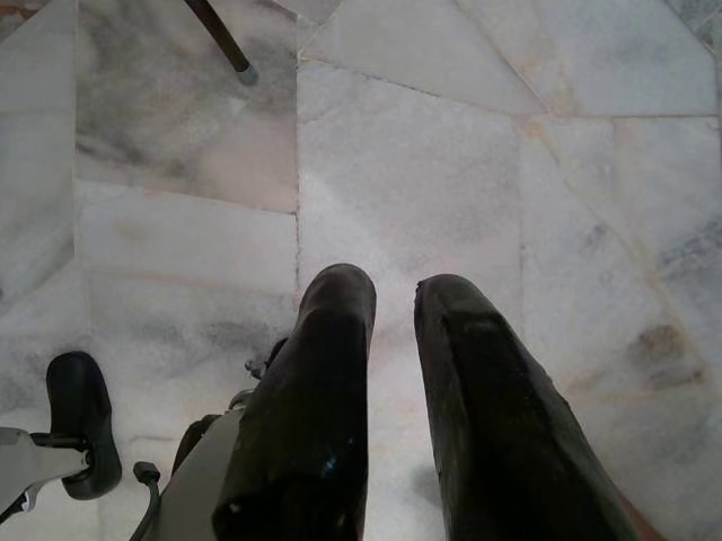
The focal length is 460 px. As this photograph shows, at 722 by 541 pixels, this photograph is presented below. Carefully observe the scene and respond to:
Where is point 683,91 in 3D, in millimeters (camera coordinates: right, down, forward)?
(489, -264, 682)

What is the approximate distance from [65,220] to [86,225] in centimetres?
2.9

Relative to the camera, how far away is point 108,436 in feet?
2.03

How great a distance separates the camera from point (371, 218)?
2.136 feet

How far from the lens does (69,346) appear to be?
24.66 inches

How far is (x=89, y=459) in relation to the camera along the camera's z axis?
0.59 metres

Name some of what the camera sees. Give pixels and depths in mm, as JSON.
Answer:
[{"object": "floor", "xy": [451, 168], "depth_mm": 659}]

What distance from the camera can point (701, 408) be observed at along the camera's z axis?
669mm

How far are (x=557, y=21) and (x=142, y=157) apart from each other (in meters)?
0.64

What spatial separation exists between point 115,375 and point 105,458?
0.350 ft

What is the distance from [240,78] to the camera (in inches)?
25.47

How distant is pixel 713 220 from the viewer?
2.222ft

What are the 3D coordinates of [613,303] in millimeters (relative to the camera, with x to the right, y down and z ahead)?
(374, 55, 667)

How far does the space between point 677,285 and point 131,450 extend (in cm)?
82.2

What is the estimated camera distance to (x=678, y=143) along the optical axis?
2.227 feet
